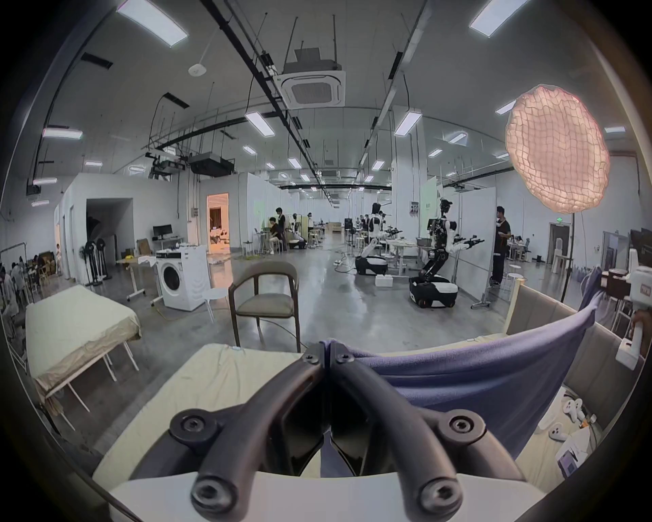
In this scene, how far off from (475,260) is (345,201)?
5706 mm

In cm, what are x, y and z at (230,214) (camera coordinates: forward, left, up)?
(659.7, 363.4, 176.5)

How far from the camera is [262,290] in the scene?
3309 millimetres

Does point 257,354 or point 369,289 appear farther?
point 369,289

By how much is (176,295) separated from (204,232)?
559.1cm

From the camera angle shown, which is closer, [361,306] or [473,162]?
[361,306]

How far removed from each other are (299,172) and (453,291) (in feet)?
22.944

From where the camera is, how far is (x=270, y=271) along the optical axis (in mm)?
1859

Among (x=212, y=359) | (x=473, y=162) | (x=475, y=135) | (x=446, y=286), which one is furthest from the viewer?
(x=473, y=162)

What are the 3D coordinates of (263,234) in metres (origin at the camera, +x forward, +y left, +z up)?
(6.637, 2.272, 0.976)

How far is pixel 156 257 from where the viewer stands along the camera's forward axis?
2.056 meters

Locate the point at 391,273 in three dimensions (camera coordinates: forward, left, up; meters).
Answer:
(3.971, -1.387, -0.248)

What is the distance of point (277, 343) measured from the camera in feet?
5.686

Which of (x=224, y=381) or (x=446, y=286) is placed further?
(x=446, y=286)

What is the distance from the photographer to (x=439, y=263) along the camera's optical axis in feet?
7.987

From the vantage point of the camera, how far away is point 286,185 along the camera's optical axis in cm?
740.7

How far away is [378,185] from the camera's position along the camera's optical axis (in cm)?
715.2

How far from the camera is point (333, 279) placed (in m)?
3.894

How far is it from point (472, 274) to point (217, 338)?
3.695 metres

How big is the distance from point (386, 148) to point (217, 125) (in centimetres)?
546.7

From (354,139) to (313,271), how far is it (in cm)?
568.5

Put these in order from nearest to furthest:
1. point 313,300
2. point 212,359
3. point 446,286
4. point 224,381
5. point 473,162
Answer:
point 224,381 → point 212,359 → point 446,286 → point 313,300 → point 473,162

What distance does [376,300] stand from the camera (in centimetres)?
283.7
